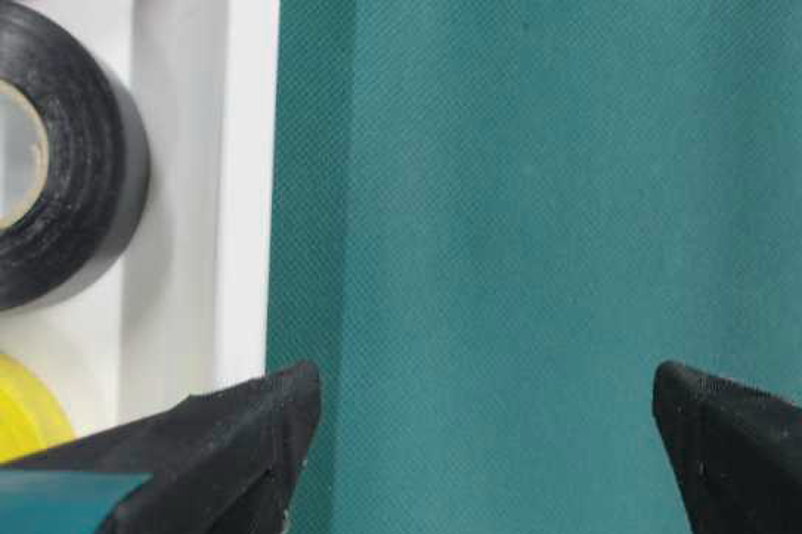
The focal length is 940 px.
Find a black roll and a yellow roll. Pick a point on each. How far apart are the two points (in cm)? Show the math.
Black roll: at (80, 222), depth ≈ 20.9 cm
Yellow roll: at (34, 424), depth ≈ 21.0 cm
Difference in the image plane ≈ 4.6 cm
Depth difference = 21.0 − 20.9 = 0.1 cm
Straight-line distance = √(difference in the image plane² + depth difference²) = √(4.6² + 0.1²) = 4.6 cm
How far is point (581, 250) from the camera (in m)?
0.235
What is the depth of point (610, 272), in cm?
23.5
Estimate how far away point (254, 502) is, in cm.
14.2
